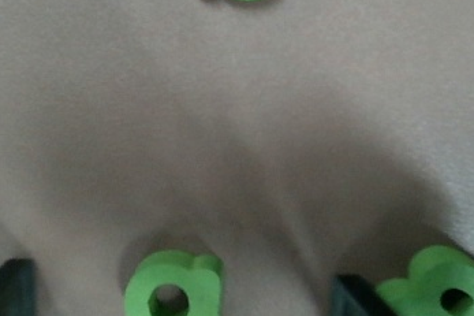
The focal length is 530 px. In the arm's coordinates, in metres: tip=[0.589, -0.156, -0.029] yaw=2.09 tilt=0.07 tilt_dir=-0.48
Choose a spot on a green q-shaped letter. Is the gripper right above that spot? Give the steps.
Green q-shaped letter: at (176, 308)
Where the gripper would land: (188, 287)
Offset right in the picture ~ 0.001 m
Offset up in the picture ~ 0.005 m, ignoring height (the point only appears below the landing spot because of the viewpoint)
Picture right, in the arm's axes = (cos(yaw), sin(yaw)) = (cos(2.09), sin(2.09)) = (-0.496, 0.868)
Picture up, in the arm's axes = (-sin(yaw), cos(yaw)) = (-0.868, -0.496)
Move = offset right * picture right + offset up * picture up = 0.001 * (-0.496, 0.868) + 0.005 * (-0.868, -0.496) = (-0.005, -0.002) m
Target = tip + move = (0.589, -0.156) + (-0.005, -0.002) = (0.584, -0.158) m
Length of the move = sqrt((-0.005)**2 + (-0.002)**2) = 0.005 m
Lined up (within 0.02 m)? 0.005 < 0.02, so yes
